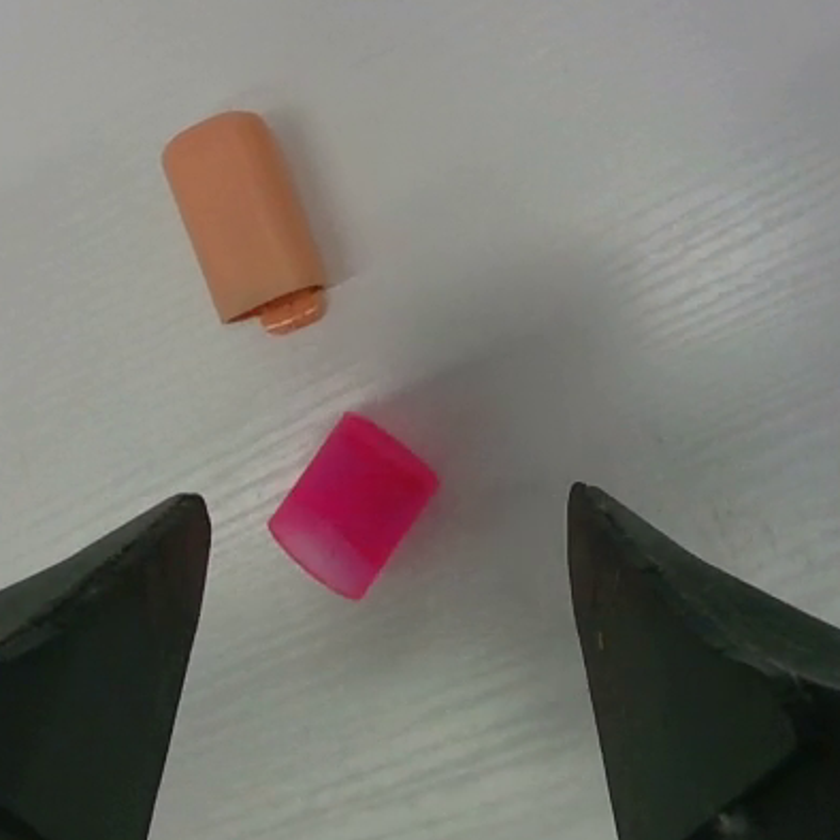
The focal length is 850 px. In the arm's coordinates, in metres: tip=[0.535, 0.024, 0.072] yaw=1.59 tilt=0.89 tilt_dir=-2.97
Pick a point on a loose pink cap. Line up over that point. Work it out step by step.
Loose pink cap: pixel (352, 506)
Going straight down, the gripper lands at: (412, 495)
Offset right in the image ≈ -0.012 m
Offset up in the image ≈ -0.003 m
Image right, in the arm's axes = (cos(yaw), sin(yaw)) = (cos(1.59), sin(1.59)) = (-0.019, 1.000)
Image up, in the arm's axes = (-sin(yaw), cos(yaw)) = (-1.000, -0.019)
Move = offset right × image right + offset up × image up = -0.012 × (-0.019, 1.000) + (-0.003) × (-1.000, -0.019) = (0.003, -0.012) m
Goal = tip + move = (0.535, 0.024) + (0.003, -0.012) = (0.538, 0.012) m
Distance to move = √(0.003² + (-0.012)²) = 0.012 m
Lined up before the move (within 0.02 m)? 0.012 < 0.02, so yes
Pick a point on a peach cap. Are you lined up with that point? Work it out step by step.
Peach cap: pixel (244, 216)
Going straight down, the gripper lands at: (412, 495)
Offset right in the image ≈ -0.031 m
Offset up in the image ≈ 0.057 m
Image right, in the arm's axes = (cos(yaw), sin(yaw)) = (cos(1.59), sin(1.59)) = (-0.019, 1.000)
Image up, in the arm's axes = (-sin(yaw), cos(yaw)) = (-1.000, -0.019)
Move = offset right × image right + offset up × image up = -0.031 × (-0.019, 1.000) + 0.057 × (-1.000, -0.019) = (-0.056, -0.032) m
Goal = tip + move = (0.535, 0.024) + (-0.056, -0.032) = (0.479, -0.008) m
Distance to move = √((-0.056)² + (-0.032)²) = 0.064 m
Lined up (within 0.02 m)? 0.064 ≥ 0.02, so no
